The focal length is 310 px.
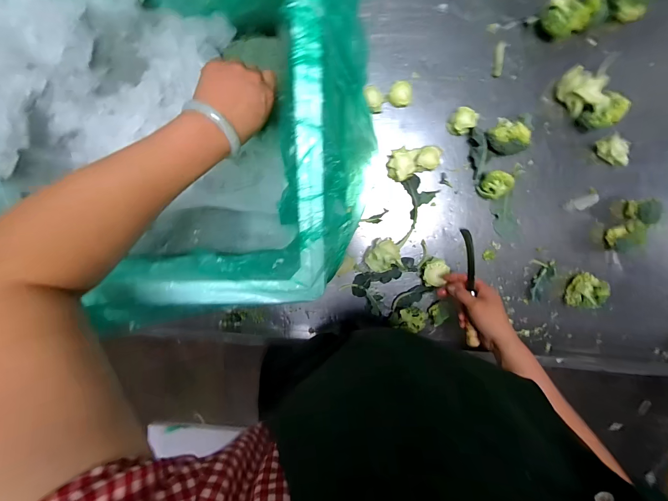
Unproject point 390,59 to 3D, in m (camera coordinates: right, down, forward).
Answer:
(0.106, -0.355, 0.568)

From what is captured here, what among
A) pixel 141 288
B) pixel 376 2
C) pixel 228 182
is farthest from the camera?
pixel 376 2

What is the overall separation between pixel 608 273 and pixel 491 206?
290mm

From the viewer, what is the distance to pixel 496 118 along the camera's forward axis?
0.58 meters

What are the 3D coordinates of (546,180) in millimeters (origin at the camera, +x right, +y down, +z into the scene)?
(416, -137, 599)

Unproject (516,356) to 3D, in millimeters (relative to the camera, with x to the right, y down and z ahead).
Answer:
(265, 154, 443)

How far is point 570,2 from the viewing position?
50.3cm

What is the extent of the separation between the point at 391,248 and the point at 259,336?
32.2cm

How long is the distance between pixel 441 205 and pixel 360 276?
214 millimetres

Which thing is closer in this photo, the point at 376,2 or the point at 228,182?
the point at 228,182

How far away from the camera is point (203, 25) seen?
1.402ft

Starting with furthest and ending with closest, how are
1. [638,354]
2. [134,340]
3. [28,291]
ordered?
1. [134,340]
2. [638,354]
3. [28,291]

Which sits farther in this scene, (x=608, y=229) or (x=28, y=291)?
(x=608, y=229)

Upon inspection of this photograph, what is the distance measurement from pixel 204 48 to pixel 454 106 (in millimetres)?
439

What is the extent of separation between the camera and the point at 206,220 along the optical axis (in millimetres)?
483

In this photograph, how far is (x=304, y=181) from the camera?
1.146 ft

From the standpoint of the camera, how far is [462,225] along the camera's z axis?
61.3 centimetres

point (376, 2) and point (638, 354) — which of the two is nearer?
point (376, 2)

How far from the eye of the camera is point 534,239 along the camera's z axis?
613mm

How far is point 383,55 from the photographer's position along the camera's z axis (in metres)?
0.57

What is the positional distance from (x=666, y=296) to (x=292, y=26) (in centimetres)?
84.7

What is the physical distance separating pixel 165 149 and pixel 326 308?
0.44 m

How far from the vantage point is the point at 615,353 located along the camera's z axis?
652mm
